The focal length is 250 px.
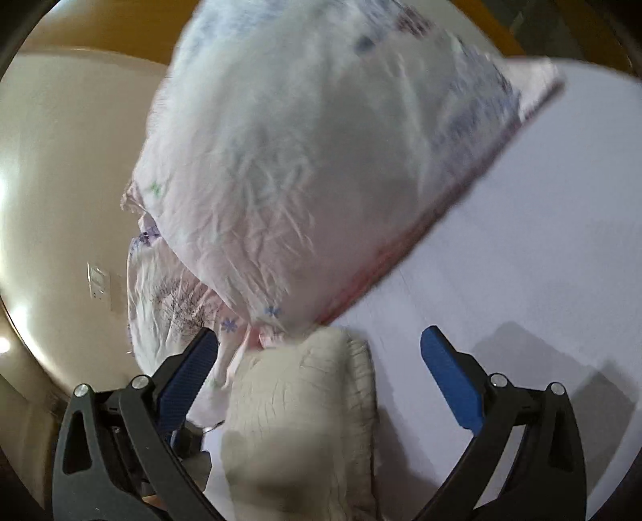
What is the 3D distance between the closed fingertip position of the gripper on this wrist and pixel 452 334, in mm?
92

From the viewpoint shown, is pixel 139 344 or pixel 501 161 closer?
pixel 501 161

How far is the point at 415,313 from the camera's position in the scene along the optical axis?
185mm

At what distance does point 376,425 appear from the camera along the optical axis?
0.528 feet

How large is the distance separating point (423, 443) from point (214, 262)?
0.816ft

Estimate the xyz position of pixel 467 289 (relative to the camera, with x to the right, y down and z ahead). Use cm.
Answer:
(10.4, 1.7, 14.9)

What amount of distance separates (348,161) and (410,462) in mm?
220

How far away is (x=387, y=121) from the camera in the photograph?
0.151 meters

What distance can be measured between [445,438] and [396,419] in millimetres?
45

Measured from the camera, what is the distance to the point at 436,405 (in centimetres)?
12.8

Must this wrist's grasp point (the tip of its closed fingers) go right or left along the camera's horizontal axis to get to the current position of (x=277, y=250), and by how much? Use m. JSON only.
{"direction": "left", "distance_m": 0.037}

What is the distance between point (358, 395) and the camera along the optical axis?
0.178 meters

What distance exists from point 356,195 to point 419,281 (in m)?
0.089

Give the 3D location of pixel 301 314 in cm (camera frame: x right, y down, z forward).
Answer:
(-1.9, 5.5, 27.6)

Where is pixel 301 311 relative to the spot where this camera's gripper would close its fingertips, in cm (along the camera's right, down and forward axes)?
(-2.0, 1.5, 14.4)

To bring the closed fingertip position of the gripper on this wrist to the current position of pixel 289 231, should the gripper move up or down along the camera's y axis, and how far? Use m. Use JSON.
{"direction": "up", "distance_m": 0.066}

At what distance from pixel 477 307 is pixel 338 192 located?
13.3 centimetres

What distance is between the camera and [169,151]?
0.193 metres

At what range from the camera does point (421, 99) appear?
0.455ft

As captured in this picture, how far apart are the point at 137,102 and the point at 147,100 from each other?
0.027 metres

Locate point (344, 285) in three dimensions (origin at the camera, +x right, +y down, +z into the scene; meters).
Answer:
(0.027, 0.021, 0.250)

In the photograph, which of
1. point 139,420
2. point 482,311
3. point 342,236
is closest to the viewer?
point 139,420

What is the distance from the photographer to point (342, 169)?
0.574 ft

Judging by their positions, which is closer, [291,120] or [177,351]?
[291,120]

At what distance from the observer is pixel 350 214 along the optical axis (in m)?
0.198

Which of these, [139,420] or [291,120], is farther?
[291,120]

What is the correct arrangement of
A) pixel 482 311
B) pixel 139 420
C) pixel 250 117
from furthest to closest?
1. pixel 250 117
2. pixel 482 311
3. pixel 139 420
